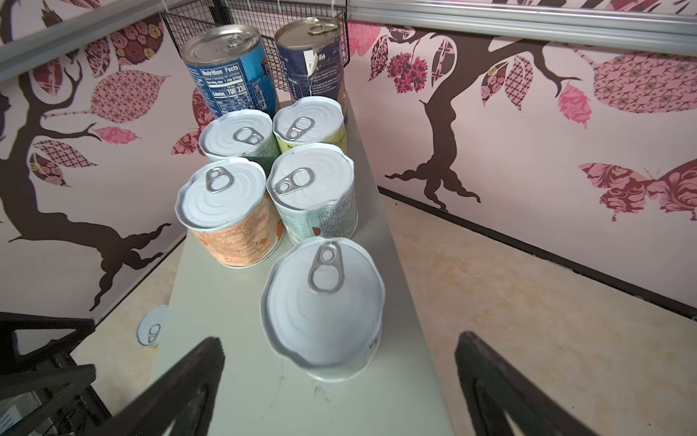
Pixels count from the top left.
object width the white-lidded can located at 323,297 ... 72 mm.
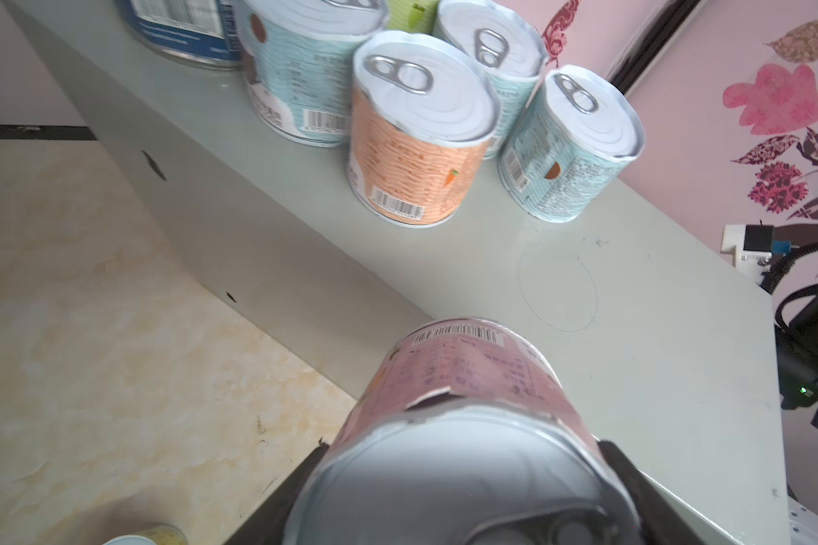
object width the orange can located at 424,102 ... 68 mm.
